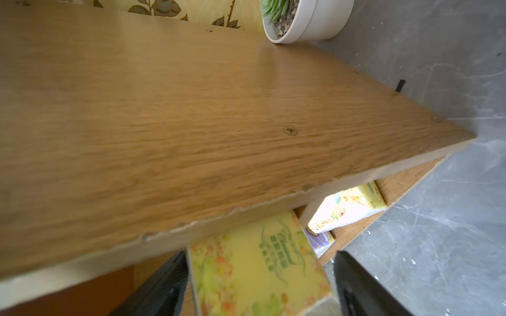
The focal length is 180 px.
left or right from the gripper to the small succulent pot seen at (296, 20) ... right
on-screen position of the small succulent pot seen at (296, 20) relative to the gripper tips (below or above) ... above
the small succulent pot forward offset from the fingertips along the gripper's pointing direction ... 175 mm
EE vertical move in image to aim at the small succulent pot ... up
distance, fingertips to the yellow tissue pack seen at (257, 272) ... 35 mm
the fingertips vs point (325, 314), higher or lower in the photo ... higher
